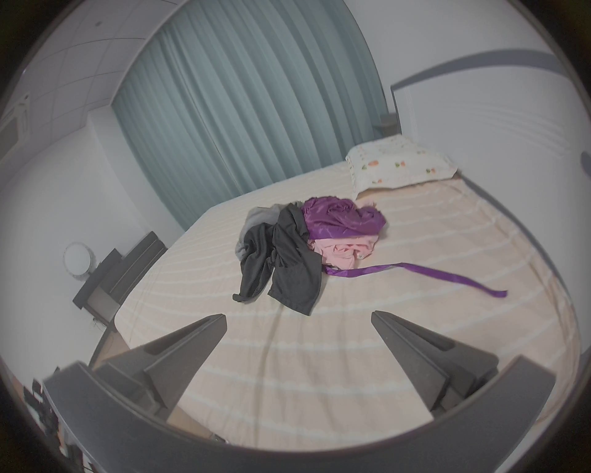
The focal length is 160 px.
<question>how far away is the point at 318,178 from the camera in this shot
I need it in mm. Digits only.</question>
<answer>992</answer>
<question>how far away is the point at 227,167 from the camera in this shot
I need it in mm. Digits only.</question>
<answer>1656</answer>
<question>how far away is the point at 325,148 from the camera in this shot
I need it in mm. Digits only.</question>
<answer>1364</answer>
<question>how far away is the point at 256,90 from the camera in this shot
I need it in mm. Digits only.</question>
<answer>1105</answer>
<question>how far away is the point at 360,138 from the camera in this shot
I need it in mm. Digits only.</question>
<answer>1285</answer>
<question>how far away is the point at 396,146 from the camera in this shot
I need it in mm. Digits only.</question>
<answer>709</answer>
